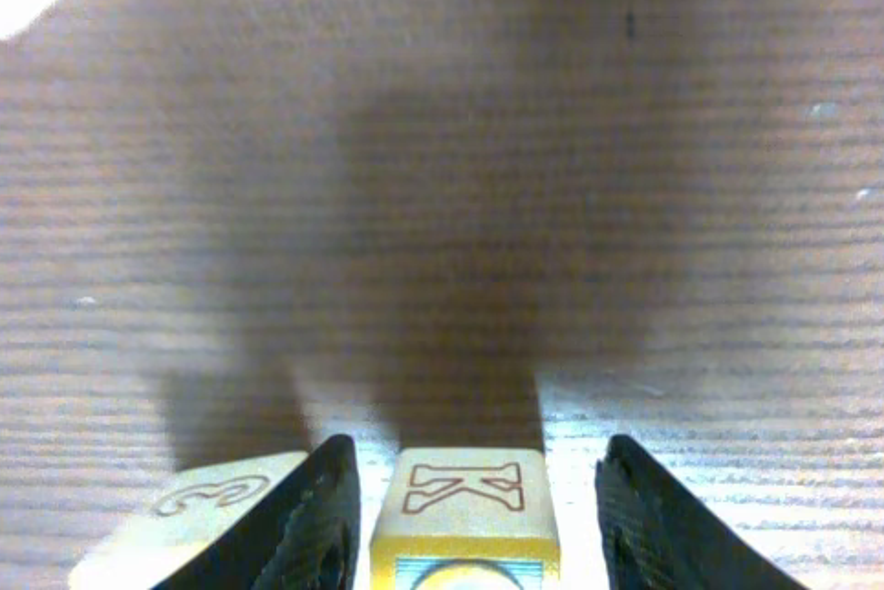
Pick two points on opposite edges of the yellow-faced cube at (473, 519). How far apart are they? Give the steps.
True size ≈ 2.7 cm
Endpoints: (379, 519), (553, 519)
Apparent size = 553 − 379 = 174 px
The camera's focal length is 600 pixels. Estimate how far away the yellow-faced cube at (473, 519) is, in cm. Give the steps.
Depth = focal length × true size / apparent size = 600 × 2.7 / 174 = 9.3 cm
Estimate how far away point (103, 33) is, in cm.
11.1
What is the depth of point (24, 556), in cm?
12.6
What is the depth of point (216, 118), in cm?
11.2
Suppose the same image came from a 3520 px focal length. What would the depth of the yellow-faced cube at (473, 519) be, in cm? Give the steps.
Depth = focal length × true size / apparent size = 3520 × 2.7 / 174 = 54.6 cm
